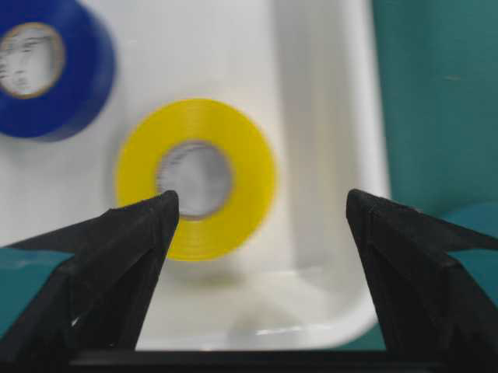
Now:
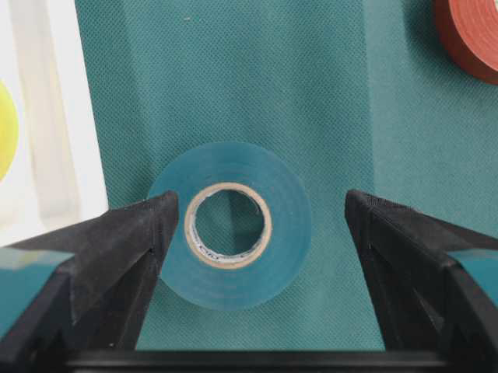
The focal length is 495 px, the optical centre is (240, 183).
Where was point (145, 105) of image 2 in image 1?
[402, 160]
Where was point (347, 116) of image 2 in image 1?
out of view
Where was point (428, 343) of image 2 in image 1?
on the gripper
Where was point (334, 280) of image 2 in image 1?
out of view
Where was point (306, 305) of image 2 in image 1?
out of view
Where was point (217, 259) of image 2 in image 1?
hidden
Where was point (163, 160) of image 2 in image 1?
hidden
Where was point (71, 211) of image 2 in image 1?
[329, 262]
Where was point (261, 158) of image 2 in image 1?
out of view
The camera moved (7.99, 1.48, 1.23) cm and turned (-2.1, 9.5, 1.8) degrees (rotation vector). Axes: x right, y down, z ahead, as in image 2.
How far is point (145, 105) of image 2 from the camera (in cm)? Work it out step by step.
Same point in image 1: (402, 160)
Lens distortion: small
Without the rotation = (402, 160) rotated by (2.1, -9.5, -1.8) degrees = (314, 139)
Disparity in x = 314 − 145 = 169 px
Pixels from centre = 314 − 240 = 74 px
Depth = (focal length × move right − pixels from centre × move ahead) / disparity = (495 × 7.99 − 74 × 1.23) / 169 = (3955.05 − 91.02) / 169 = 3864.03 / 169 = 22.9 cm
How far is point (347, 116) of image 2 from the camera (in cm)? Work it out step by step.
Same point in image 1: out of view, so can't triangulate
Depth ≈ 22.8 cm
